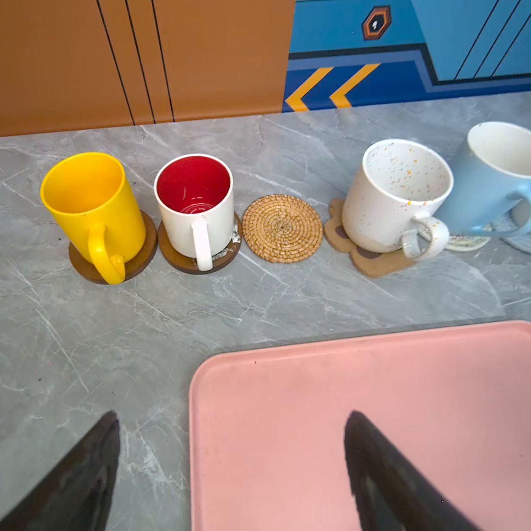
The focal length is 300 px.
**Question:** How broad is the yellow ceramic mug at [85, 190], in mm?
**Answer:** Roughly 76 mm.

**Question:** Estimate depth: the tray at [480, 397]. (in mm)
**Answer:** Roughly 288 mm.

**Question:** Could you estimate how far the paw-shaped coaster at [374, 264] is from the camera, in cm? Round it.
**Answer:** Roughly 36 cm.

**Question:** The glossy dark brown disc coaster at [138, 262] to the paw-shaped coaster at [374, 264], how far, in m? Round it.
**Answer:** Roughly 0.29 m.

